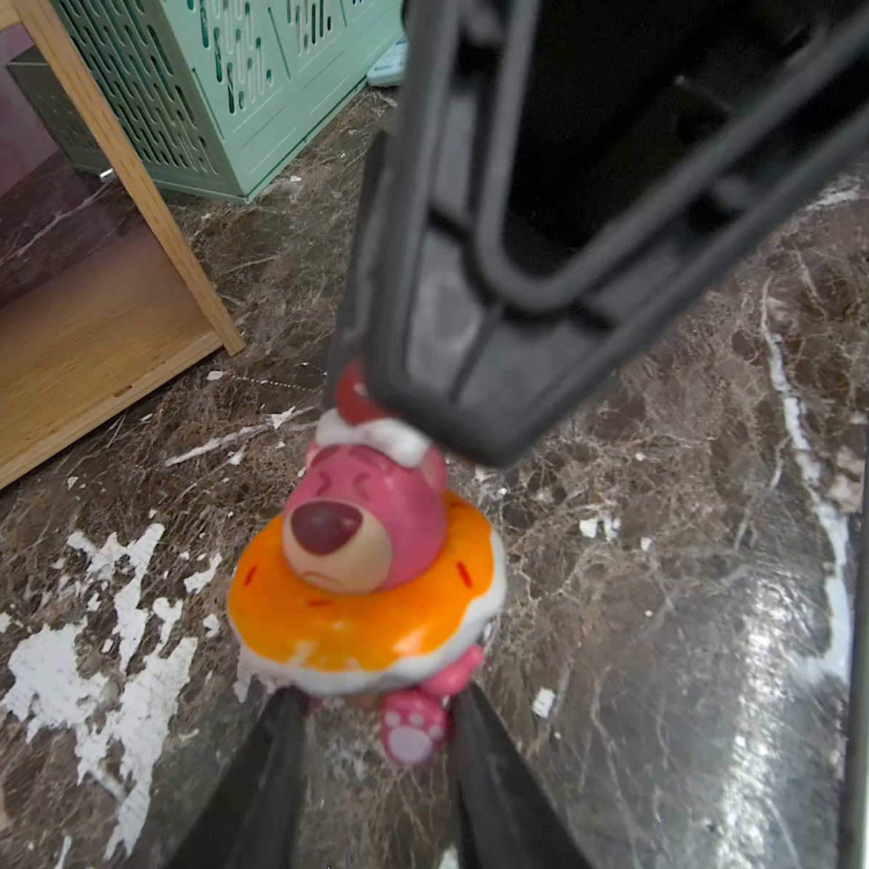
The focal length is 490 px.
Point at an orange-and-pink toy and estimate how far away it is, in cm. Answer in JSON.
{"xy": [368, 586], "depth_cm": 8.2}
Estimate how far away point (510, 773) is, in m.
0.07
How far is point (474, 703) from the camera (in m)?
0.08
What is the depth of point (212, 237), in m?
0.37
